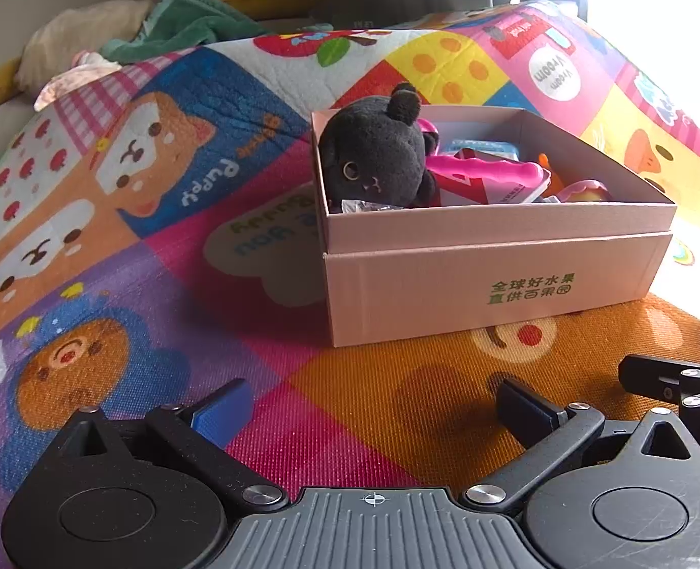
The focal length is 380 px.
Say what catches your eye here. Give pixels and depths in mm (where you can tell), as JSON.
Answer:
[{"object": "pink cardboard box", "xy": [500, 282], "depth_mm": 164}, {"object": "pink round toy", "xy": [585, 191], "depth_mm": 196}, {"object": "pink plastic toy", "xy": [489, 170], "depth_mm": 215}, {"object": "black plush cat", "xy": [377, 155], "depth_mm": 200}, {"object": "cream cushion", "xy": [77, 33]}, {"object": "green cloth", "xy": [185, 27], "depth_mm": 644}]

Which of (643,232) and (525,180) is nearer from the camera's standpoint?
(643,232)

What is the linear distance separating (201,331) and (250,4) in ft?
2.865

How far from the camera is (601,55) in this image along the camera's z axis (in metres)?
0.399

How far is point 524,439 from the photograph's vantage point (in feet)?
0.350

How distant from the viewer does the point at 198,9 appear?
646 millimetres

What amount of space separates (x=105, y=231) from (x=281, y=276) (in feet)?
0.662

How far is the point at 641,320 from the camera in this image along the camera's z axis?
17.8 centimetres

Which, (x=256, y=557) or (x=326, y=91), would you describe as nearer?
(x=256, y=557)

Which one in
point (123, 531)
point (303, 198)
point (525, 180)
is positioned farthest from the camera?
point (303, 198)

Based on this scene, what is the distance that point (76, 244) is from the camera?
0.289 m

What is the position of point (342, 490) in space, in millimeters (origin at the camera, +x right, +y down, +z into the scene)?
(-2, 38, 63)

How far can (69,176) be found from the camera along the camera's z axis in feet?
1.122

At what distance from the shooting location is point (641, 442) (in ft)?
0.204

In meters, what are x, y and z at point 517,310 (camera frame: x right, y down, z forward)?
(0.083, 0.013, 0.177)

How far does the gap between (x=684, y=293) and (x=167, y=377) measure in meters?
0.331

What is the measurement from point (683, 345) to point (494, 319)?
12.8 cm

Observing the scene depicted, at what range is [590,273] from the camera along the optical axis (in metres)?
0.169
